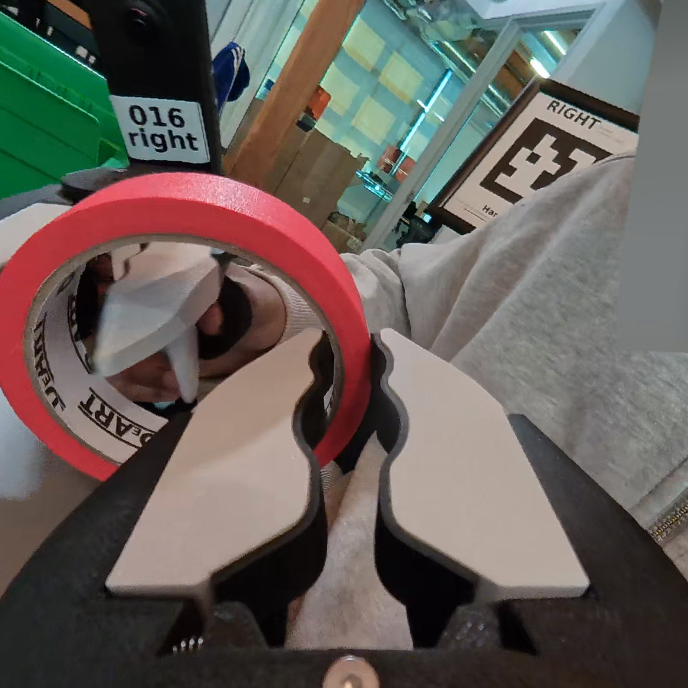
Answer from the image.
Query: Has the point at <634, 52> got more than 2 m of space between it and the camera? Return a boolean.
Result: true
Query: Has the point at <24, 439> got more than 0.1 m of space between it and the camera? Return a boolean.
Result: true
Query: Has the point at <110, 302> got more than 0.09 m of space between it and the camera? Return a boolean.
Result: true
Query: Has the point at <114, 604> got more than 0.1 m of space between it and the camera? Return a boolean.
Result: false
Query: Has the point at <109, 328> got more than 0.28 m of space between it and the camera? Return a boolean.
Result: false
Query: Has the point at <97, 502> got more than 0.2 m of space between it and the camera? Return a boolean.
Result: false
